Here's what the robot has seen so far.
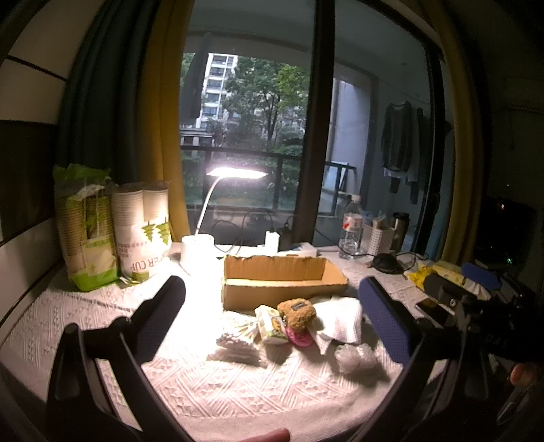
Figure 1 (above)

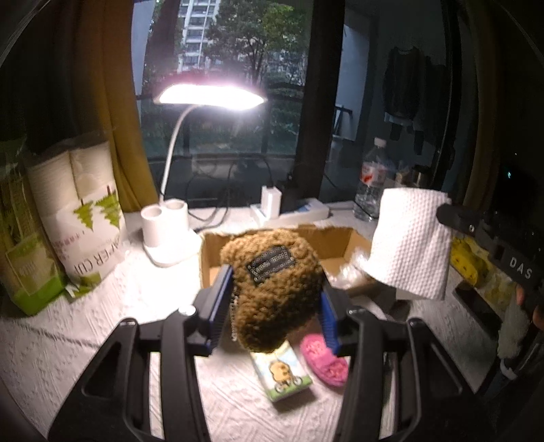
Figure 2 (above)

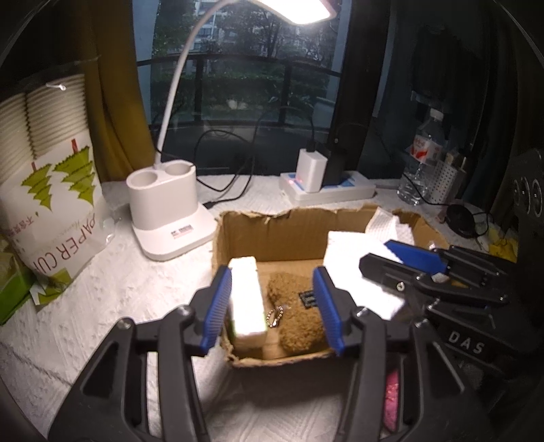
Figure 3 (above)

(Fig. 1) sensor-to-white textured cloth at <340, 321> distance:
328 mm
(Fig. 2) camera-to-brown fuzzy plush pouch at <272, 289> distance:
94 mm
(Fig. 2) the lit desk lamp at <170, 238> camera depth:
344 mm
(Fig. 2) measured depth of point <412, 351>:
50 mm
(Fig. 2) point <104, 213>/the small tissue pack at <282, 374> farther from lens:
Point <104, 213>
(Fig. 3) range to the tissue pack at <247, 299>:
136 mm
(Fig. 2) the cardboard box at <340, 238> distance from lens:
362 mm
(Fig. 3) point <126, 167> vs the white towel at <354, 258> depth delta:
140 mm
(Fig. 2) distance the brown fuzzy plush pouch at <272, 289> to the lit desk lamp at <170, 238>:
308 mm
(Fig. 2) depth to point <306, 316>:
96 mm
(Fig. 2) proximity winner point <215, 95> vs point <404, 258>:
Point <404, 258>
